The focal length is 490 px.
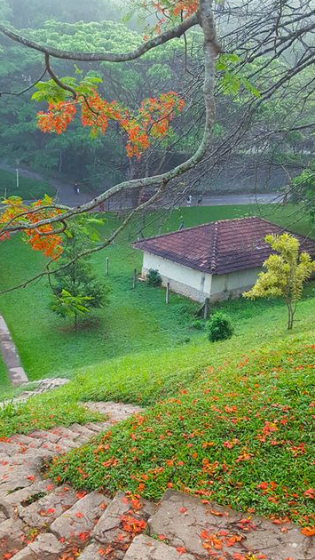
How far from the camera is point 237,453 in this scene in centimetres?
469

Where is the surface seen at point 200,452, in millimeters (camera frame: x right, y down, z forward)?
(430, 1705, 4769)

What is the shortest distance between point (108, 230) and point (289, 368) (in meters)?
23.8

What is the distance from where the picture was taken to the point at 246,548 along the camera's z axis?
361 cm

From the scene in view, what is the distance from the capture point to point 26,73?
110ft

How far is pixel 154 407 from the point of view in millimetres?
6431

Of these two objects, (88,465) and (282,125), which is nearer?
(88,465)

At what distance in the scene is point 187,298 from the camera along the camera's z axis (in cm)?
2108

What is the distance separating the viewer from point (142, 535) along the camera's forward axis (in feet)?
12.1

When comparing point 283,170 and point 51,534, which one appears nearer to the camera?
point 51,534

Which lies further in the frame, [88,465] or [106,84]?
[106,84]

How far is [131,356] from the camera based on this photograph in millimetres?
13563

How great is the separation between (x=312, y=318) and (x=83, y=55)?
1108 cm

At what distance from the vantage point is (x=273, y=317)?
55.1 feet

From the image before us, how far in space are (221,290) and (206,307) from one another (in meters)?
1.75

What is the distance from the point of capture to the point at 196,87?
5759 millimetres

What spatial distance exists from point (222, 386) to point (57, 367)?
31.6 feet

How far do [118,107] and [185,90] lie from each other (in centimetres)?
133

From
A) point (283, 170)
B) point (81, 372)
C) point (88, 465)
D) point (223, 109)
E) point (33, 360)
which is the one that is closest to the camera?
point (88, 465)

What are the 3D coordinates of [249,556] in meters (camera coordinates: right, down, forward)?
(0.68, 2.02, 3.51)

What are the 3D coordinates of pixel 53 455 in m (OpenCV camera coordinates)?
(-1.20, 2.02, 5.50)

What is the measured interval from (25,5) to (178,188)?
41.0 meters

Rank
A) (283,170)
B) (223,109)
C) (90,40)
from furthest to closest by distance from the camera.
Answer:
(90,40) → (223,109) → (283,170)
